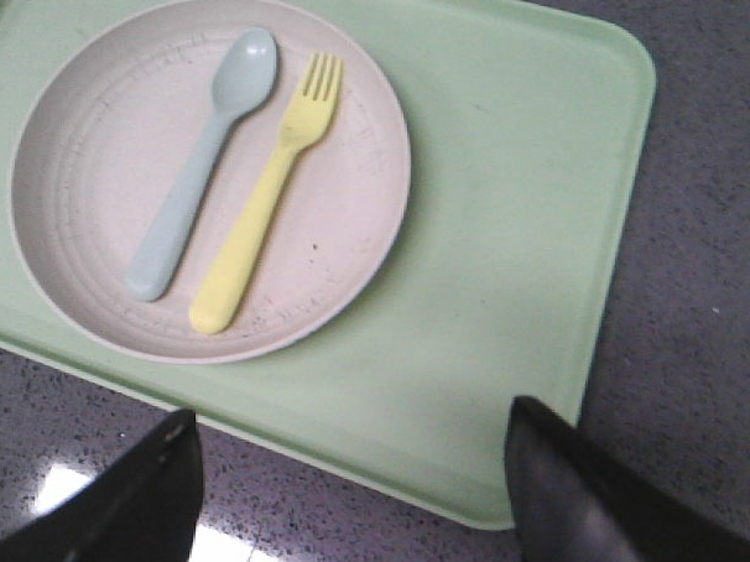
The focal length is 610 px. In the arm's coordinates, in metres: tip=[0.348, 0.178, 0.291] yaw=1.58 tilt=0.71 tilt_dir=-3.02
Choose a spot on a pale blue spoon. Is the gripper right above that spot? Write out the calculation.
Pale blue spoon: at (245, 77)
Going straight down, the gripper lands at: (403, 480)
Error right in the image ≈ -0.074 m
Error up in the image ≈ 0.209 m
Image right, in the arm's axes = (cos(yaw), sin(yaw)) = (cos(1.58), sin(1.58)) = (-0.009, 1.000)
Image up, in the arm's axes = (-sin(yaw), cos(yaw)) = (-1.000, -0.009)
Move = error right × image right + error up × image up = -0.074 × (-0.009, 1.000) + 0.209 × (-1.000, -0.009) = (-0.208, -0.076) m
New position = tip + move = (0.348, 0.178) + (-0.208, -0.076) = (0.140, 0.102) m
Length of the move = √((-0.208)² + (-0.076)²) = 0.221 m
Lined up (within 0.02 m)? 0.221 ≥ 0.02, so no
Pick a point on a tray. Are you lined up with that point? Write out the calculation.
Tray: at (525, 98)
Going straight down, the gripper lands at: (403, 480)
Error right in the image ≈ 0.075 m
Error up in the image ≈ 0.195 m
Image right, in the arm's axes = (cos(yaw), sin(yaw)) = (cos(1.58), sin(1.58)) = (-0.009, 1.000)
Image up, in the arm's axes = (-sin(yaw), cos(yaw)) = (-1.000, -0.009)
Move = error right × image right + error up × image up = 0.075 × (-0.009, 1.000) + 0.195 × (-1.000, -0.009) = (-0.196, 0.073) m
New position = tip + move = (0.348, 0.178) + (-0.196, 0.073) = (0.152, 0.251) m
Length of the move = √((-0.196)² + 0.073²) = 0.209 m
Lined up (within 0.02 m)? 0.209 ≥ 0.02, so no
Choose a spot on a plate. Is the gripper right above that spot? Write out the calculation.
Plate: at (113, 126)
Going straight down, the gripper lands at: (403, 480)
Error right in the image ≈ -0.147 m
Error up in the image ≈ 0.185 m
Image right, in the arm's axes = (cos(yaw), sin(yaw)) = (cos(1.58), sin(1.58)) = (-0.009, 1.000)
Image up, in the arm's axes = (-sin(yaw), cos(yaw)) = (-1.000, -0.009)
Move = error right × image right + error up × image up = -0.147 × (-0.009, 1.000) + 0.185 × (-1.000, -0.009) = (-0.184, -0.149) m
New position = tip + move = (0.348, 0.178) + (-0.184, -0.149) = (0.164, 0.029) m
Length of the move = √((-0.184)² + (-0.149)²) = 0.237 m
Lined up (within 0.02 m)? 0.237 ≥ 0.02, so no
